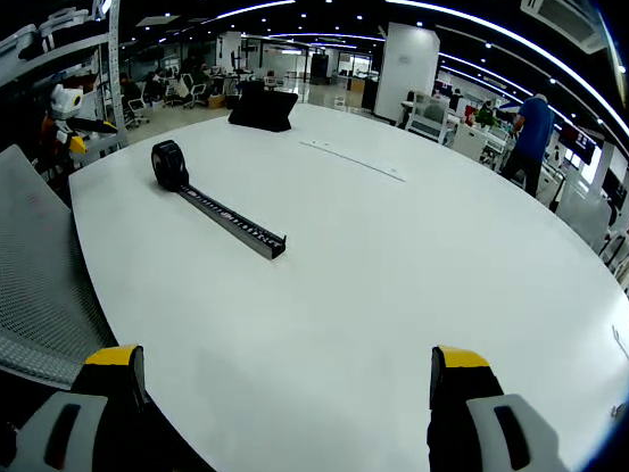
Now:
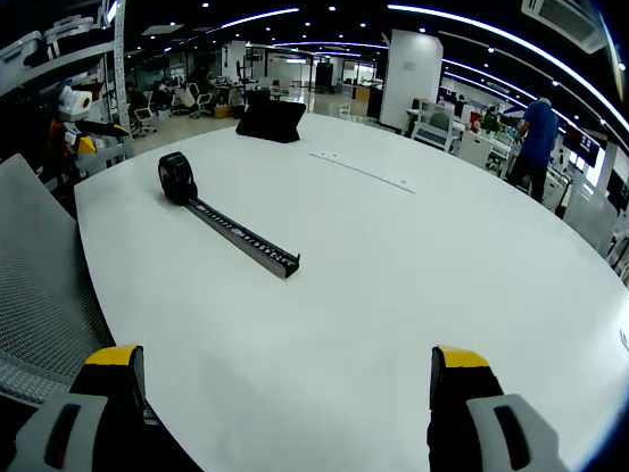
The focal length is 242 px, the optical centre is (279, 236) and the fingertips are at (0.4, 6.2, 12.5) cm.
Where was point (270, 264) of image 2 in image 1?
[257, 246]
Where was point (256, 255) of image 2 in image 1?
[245, 238]
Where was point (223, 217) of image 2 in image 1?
[213, 202]
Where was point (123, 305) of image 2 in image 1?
[120, 296]
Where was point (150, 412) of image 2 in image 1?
[149, 400]
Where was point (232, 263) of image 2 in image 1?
[224, 249]
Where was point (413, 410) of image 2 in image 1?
[411, 408]
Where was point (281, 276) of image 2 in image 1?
[268, 257]
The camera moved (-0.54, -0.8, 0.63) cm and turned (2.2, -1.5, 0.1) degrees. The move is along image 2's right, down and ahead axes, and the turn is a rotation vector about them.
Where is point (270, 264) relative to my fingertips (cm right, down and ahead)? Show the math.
Same point in image 1: (257, 246)
Lens distortion: small
Corrected for the turn = (257, 246) rotated by (-2.2, 1.5, -0.1) degrees = (263, 255)
Shift in y = 255 − 264 = -9 px, too small to triangulate
Estimated depth ≈ 29.2 cm
Right of the camera = (x − centre x) × depth / focal length = (270 − 279) × 29.2 / 242 = -1.1 cm
Down from the camera = (y − centre y) × depth / focal length = (264 − 236) × 29.2 / 242 = 3.4 cm
From the fingertips = (right, down, depth) − fingertips = (-1.1, 3.4, 29.2) − (0.4, 6.2, 12.5) = (-1.5, -2.8, 16.7) cm
Between the fingers? no
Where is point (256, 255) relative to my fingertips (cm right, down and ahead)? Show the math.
Same point in image 1: (245, 238)
Lens distortion: small
Corrected for the turn = (245, 238) rotated by (-2.2, 1.5, -0.1) degrees = (251, 247)
Shift in y = 247 − 255 = -8 px, too small to triangulate
Estimated depth ≈ 30.4 cm
Right of the camera = (x − centre x) × depth / focal length = (256 − 279) × 30.4 / 242 = -2.9 cm
Down from the camera = (y − centre y) × depth / focal length = (255 − 236) × 30.4 / 242 = 2.4 cm
From the fingertips = (right, down, depth) − fingertips = (-2.9, 2.4, 30.4) − (0.4, 6.2, 12.5) = (-3.3, -3.8, 17.9) cm
Between the fingers? no
